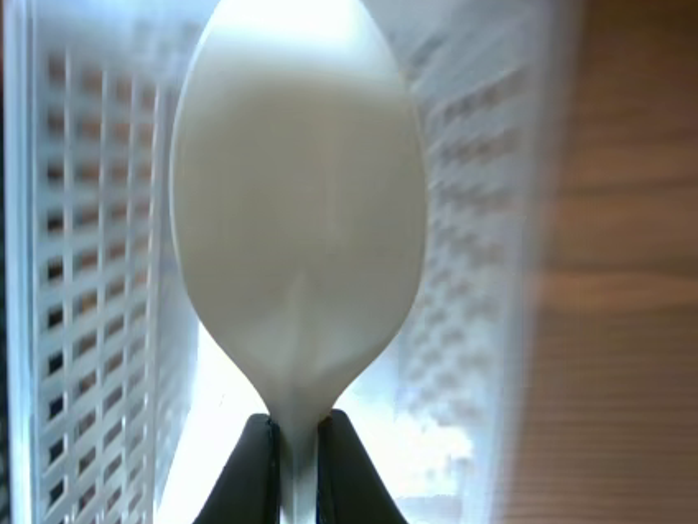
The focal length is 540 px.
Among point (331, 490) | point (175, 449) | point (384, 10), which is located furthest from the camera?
point (175, 449)

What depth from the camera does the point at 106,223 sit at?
200 millimetres

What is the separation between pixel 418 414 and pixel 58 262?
0.153m

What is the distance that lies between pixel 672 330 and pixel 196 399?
0.193m

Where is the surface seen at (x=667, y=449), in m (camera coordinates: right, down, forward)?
(0.128, 0.076, 0.231)

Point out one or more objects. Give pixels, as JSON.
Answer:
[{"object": "held spoon", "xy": [297, 213]}]

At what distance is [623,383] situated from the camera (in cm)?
22.6

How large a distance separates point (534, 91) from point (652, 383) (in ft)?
0.408

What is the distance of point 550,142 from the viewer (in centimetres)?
21.1

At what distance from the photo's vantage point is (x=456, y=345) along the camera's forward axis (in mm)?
223

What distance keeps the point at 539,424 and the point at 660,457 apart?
1.98 inches

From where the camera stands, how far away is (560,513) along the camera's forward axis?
0.235 m

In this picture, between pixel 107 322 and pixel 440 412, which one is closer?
pixel 107 322

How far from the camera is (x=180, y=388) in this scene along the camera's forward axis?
0.715 feet

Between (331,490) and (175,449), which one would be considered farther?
(175,449)

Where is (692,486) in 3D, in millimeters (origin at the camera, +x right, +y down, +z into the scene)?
(139, 92, 234)

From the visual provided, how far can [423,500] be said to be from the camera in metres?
0.234

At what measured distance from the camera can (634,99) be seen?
20.9 centimetres
